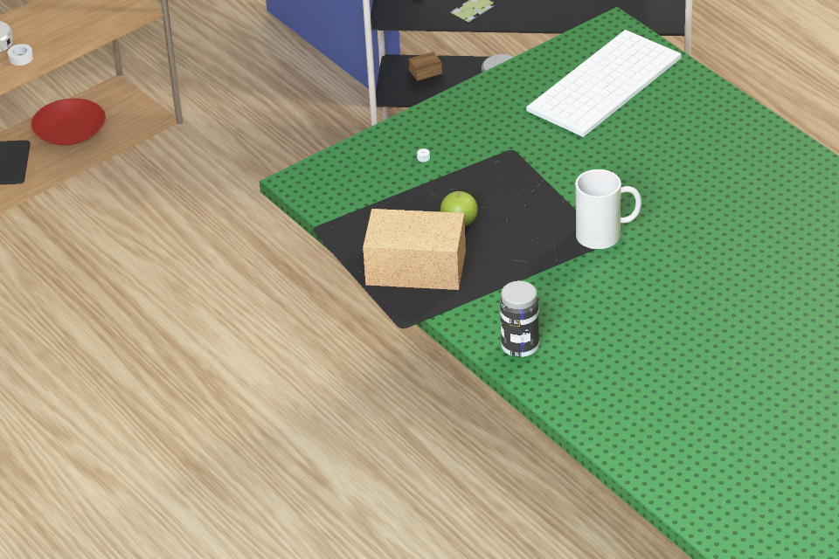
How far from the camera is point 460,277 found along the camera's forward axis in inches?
175.50

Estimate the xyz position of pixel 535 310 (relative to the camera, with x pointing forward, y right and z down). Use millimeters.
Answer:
(4259, 187, 50)

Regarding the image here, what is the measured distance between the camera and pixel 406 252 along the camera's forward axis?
14.462 feet

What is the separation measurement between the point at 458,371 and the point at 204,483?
22.74 inches

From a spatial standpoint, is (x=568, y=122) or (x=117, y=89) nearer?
(x=568, y=122)

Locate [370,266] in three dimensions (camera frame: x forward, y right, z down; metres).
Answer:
(4.439, -0.083, -0.021)

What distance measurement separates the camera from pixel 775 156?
15.380 feet

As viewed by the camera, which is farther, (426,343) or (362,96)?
(362,96)

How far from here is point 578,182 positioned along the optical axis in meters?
4.480

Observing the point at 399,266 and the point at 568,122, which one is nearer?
the point at 399,266

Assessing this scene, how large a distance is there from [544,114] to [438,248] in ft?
1.649

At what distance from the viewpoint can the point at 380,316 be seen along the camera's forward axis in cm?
544.7

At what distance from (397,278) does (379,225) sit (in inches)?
3.68

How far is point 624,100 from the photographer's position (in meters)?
4.817

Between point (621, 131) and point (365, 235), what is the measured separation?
0.594 metres

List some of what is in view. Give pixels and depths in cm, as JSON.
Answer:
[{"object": "keyboard", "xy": [604, 83], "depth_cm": 484.7}, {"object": "box", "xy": [414, 249], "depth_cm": 440.1}]

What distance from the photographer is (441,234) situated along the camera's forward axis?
4.427m

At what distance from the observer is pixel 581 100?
481.1 centimetres
